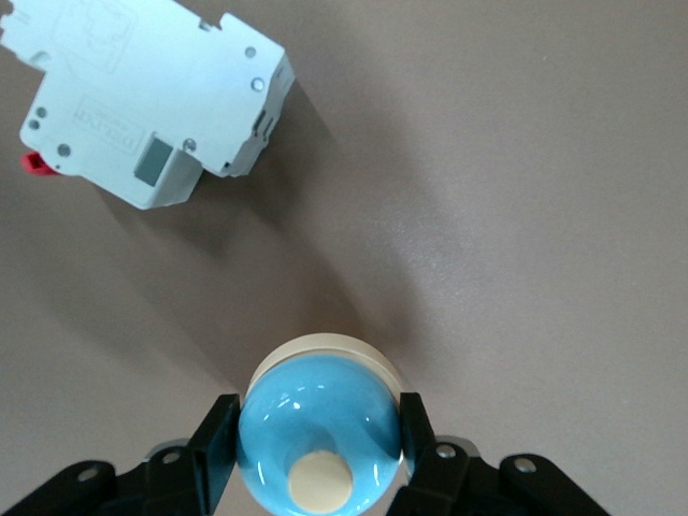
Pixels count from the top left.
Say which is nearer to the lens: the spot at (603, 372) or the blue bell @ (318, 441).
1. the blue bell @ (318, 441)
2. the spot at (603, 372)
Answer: 1. the blue bell @ (318, 441)
